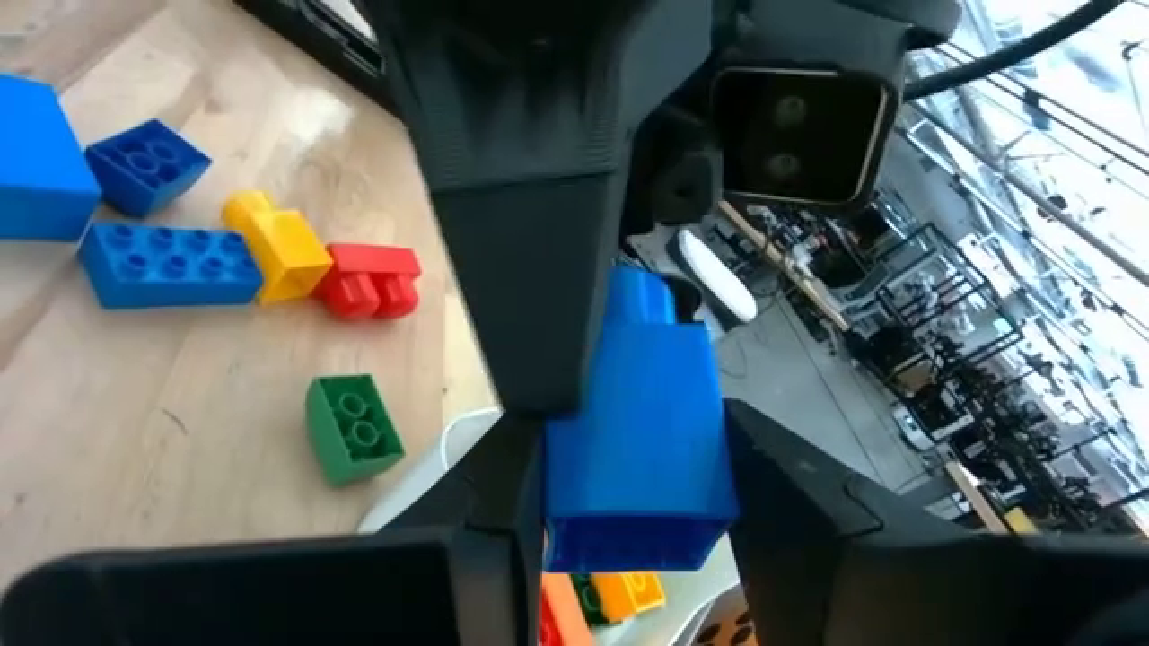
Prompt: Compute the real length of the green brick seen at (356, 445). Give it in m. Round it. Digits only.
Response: 0.05

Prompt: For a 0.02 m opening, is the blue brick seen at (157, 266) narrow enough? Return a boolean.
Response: false

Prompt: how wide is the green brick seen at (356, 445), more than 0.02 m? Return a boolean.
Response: true

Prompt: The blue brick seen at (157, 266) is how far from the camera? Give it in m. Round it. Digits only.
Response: 0.25

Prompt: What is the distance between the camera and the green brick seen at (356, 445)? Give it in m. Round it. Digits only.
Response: 0.27

